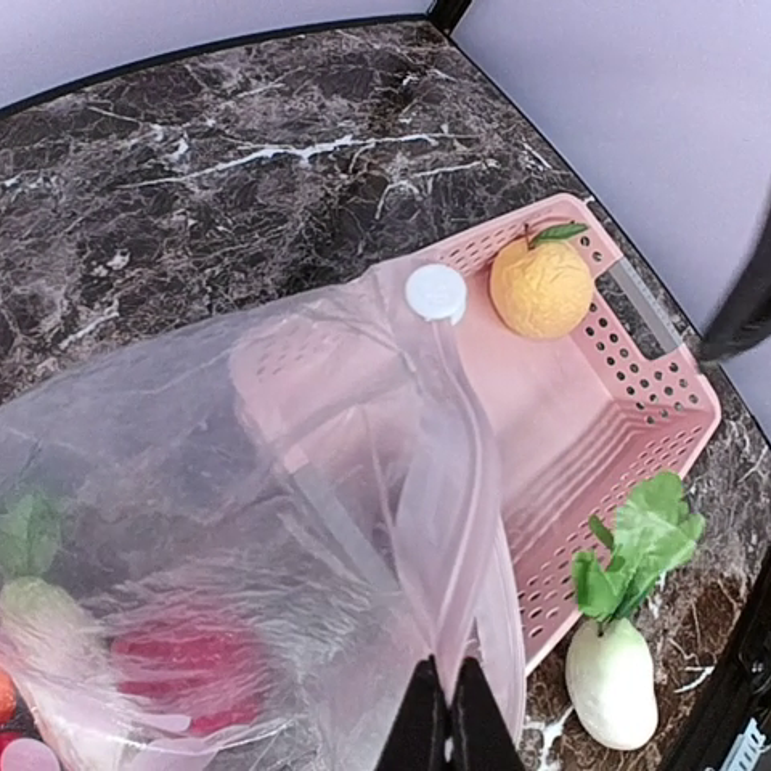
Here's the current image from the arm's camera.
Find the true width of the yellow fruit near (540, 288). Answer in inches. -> roughly 2.9 inches
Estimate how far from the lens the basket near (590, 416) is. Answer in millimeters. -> roughly 426 millimeters
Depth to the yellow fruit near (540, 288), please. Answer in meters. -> roughly 0.368 meters
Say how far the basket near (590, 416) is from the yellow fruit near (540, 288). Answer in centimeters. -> roughly 11.9 centimeters
